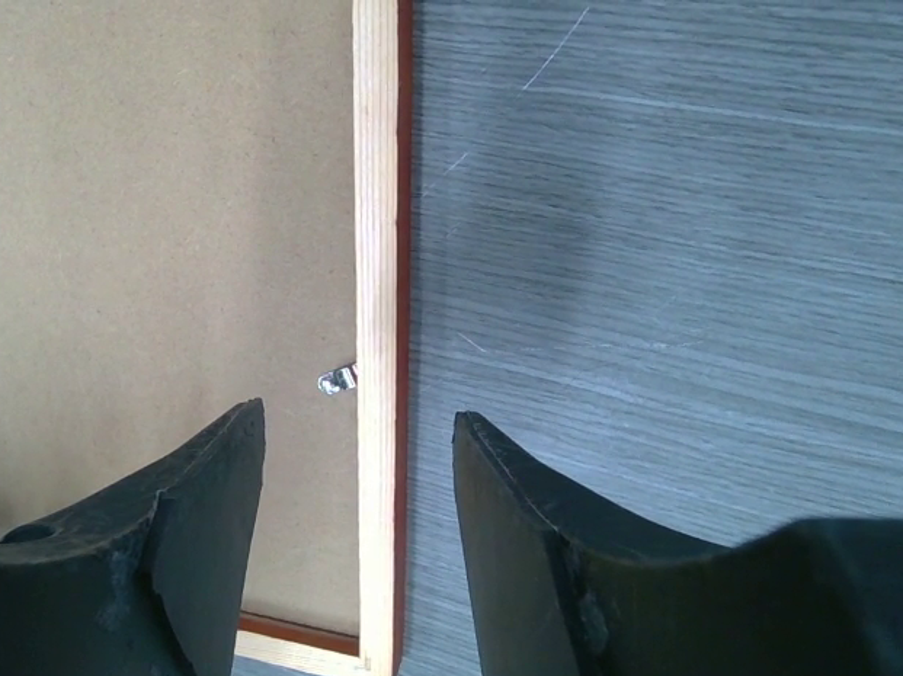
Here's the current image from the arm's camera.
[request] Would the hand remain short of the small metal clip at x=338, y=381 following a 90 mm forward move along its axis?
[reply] No.
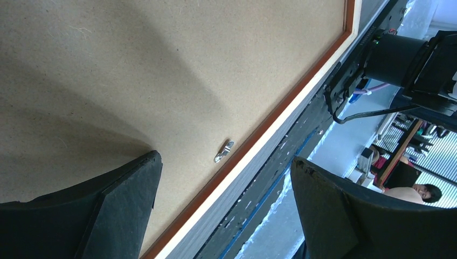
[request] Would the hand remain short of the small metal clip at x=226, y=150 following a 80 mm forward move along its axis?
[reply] No.
